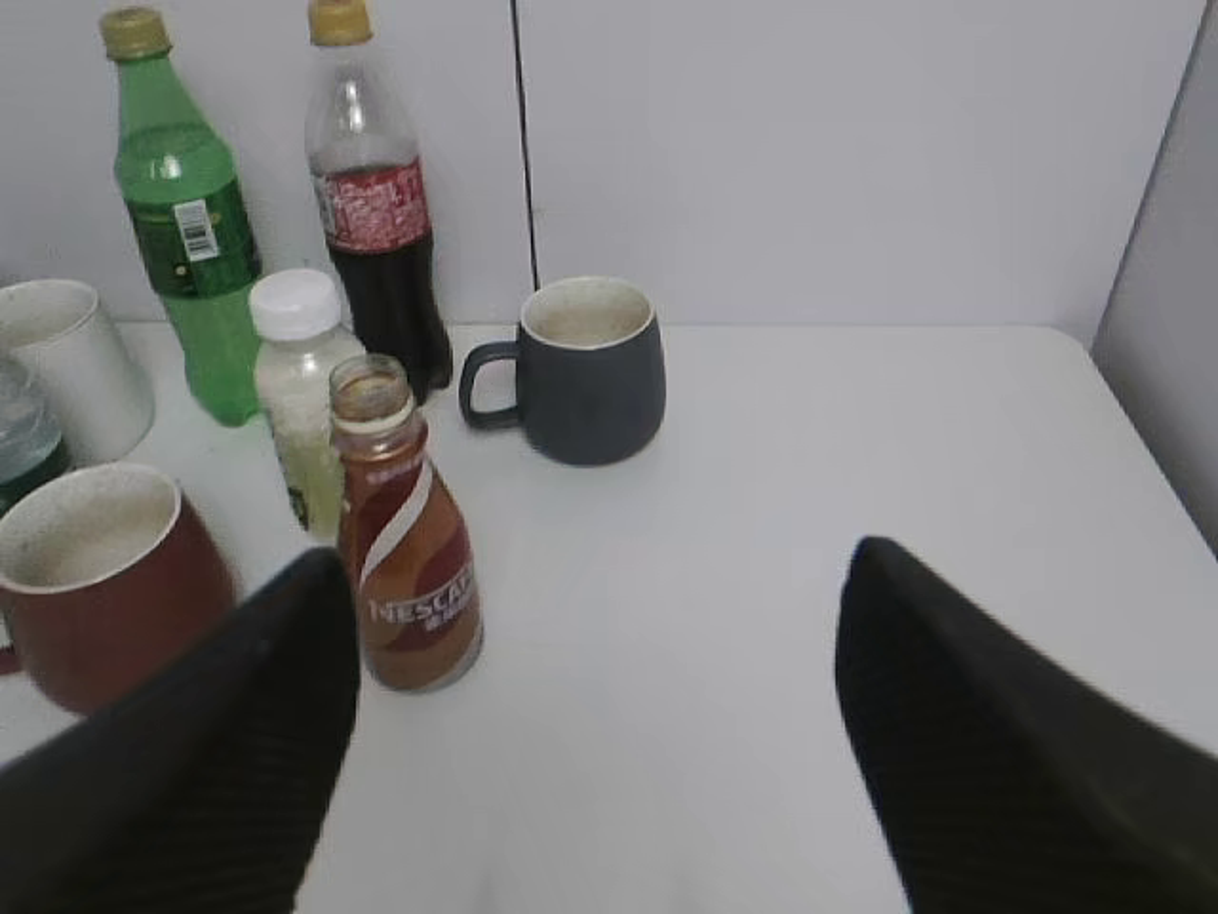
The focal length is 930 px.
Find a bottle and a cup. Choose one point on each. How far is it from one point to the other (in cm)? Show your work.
Bottle: pixel (176, 172), depth ≈ 48.7 cm
Cup: pixel (585, 351), depth ≈ 48.7 cm
Gap in the image plane ≈ 23.1 cm
Depth gap = 48.7 - 48.7 = 0.0 cm
Distance = √(gap in the image plane² + depth gap²) = √(23.1² + 0.0²) = 23.1 cm
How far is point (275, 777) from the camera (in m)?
0.094
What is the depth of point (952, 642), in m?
0.091
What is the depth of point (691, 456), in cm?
54.0
